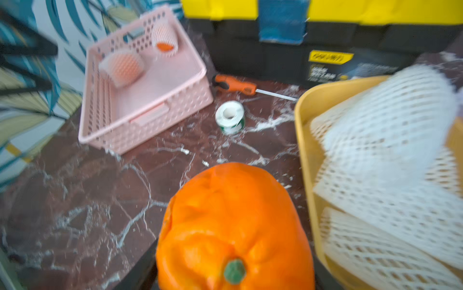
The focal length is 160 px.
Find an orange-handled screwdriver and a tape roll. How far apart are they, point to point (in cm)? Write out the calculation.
Orange-handled screwdriver: pixel (225, 82), depth ≈ 34.2 cm
Tape roll: pixel (230, 112), depth ≈ 31.1 cm
Difference in the image plane ≈ 6.5 cm
Depth difference = 34.2 - 31.1 = 3.1 cm
Distance = sqrt(difference in the image plane^2 + depth difference^2) = sqrt(6.5^2 + 3.1^2) = 7.2 cm
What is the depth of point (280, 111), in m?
0.313
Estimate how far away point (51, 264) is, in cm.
28.4
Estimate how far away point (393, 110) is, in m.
0.151
